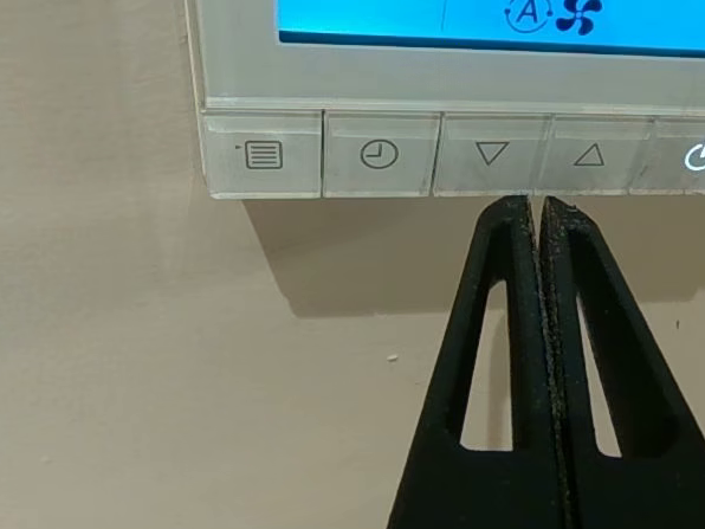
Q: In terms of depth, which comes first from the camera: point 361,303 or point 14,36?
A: Point 14,36.
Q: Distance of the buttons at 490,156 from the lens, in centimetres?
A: 11.0 cm.
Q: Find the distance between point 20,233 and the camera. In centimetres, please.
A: 13.8 cm.
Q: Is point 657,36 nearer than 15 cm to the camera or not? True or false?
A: True.
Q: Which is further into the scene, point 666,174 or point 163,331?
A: Point 163,331.
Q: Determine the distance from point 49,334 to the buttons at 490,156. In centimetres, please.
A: 9.3 cm.
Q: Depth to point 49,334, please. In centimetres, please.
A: 15.5 cm.
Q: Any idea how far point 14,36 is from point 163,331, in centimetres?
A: 6.3 cm.
